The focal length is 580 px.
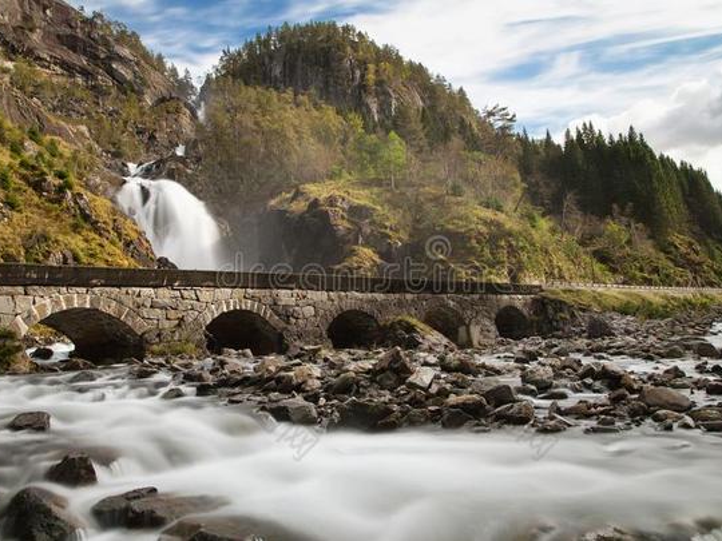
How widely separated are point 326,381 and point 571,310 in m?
28.3

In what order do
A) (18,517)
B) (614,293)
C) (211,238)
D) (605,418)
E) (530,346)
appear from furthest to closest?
1. (211,238)
2. (614,293)
3. (530,346)
4. (605,418)
5. (18,517)

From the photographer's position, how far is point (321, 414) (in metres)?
9.62

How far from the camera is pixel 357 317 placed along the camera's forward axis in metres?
26.2

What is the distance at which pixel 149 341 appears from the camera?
1800cm

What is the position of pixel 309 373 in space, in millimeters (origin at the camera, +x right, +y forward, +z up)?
(-1047, 11891, -2097)

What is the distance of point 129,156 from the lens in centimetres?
7850

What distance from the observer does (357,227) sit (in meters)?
56.6

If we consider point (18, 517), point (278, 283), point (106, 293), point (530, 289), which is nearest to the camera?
point (18, 517)

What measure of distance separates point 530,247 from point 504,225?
341 cm

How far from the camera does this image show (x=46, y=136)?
52.9 m

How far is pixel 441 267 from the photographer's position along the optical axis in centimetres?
5321

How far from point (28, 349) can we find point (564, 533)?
909 inches

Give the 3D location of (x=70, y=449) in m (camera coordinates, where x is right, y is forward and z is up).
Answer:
(-3.73, 7.54, -2.30)

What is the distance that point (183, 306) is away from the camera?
19.0 m

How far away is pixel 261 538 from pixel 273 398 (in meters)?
5.63

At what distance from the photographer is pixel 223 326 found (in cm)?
2369

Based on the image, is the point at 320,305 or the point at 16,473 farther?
the point at 320,305

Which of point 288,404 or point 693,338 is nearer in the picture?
point 288,404

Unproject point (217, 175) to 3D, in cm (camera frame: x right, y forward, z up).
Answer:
(-1848, 7526, 1222)

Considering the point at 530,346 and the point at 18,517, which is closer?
the point at 18,517

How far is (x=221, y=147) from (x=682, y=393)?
245 feet

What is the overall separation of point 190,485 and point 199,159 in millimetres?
74499
